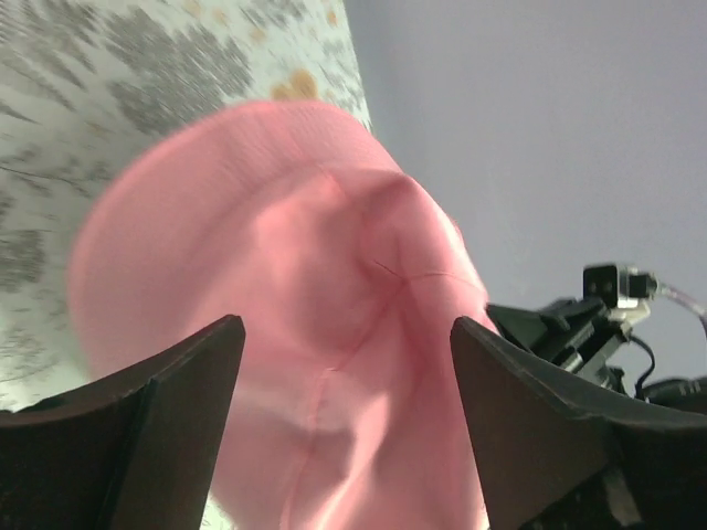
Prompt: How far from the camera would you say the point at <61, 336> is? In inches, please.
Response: 12.5 in.

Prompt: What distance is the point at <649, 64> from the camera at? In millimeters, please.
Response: 457 mm.

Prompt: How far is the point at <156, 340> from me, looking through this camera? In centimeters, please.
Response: 20.6 cm.

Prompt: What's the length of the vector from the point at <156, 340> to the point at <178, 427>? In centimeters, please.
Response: 12.4 cm.

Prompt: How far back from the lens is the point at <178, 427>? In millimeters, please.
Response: 96 mm.

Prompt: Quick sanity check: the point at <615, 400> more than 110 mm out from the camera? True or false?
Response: False.

